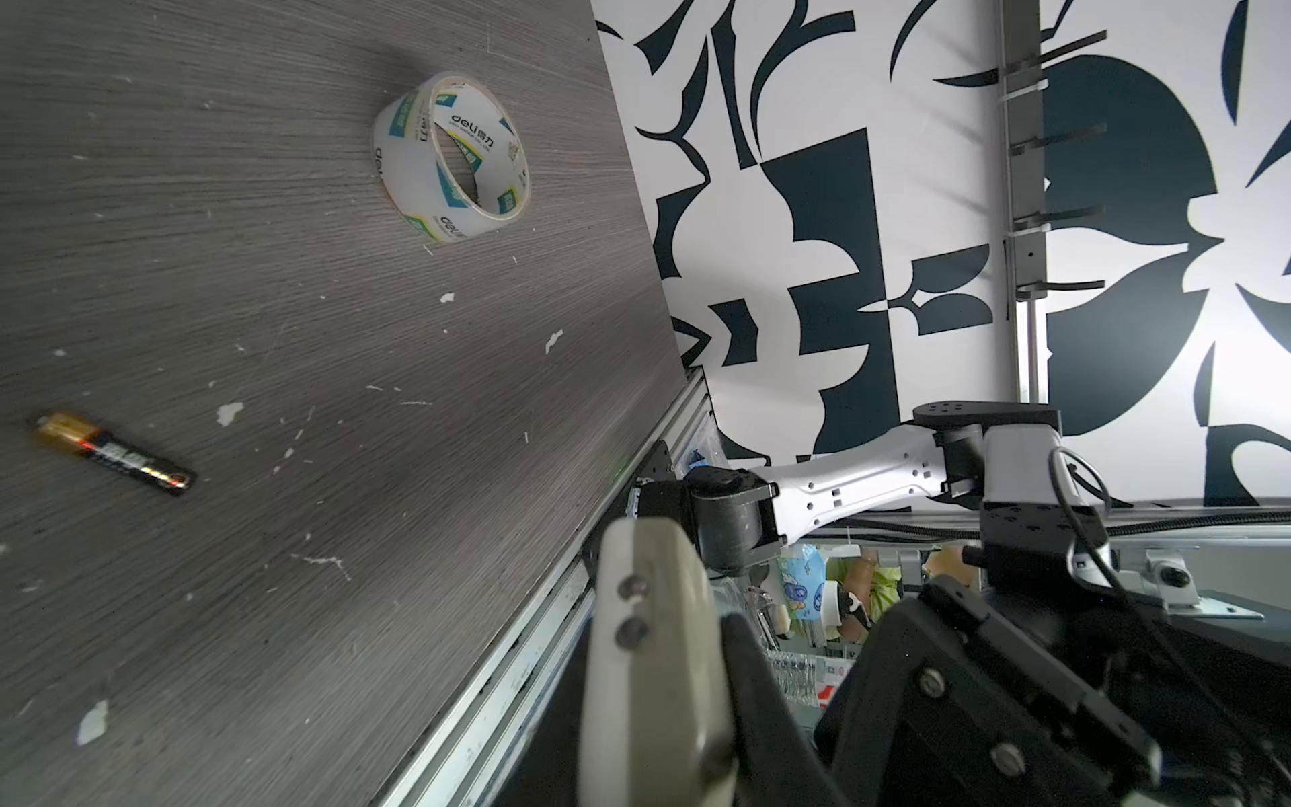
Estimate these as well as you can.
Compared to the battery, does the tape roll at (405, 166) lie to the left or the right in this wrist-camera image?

right

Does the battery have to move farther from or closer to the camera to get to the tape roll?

farther

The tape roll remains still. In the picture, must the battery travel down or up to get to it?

up

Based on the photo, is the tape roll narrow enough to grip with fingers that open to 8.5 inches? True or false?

true

